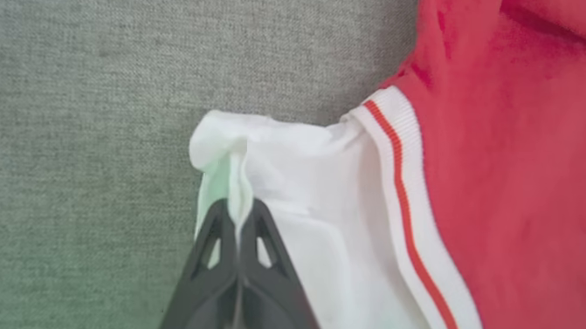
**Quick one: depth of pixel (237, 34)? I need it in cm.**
13.8 cm

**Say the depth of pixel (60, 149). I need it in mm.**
115 mm

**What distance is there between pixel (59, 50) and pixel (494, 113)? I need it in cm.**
15.1 cm

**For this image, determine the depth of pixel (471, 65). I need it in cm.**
16.1 cm

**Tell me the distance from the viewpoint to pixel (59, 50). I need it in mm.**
117 mm

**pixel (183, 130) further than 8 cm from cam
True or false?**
true

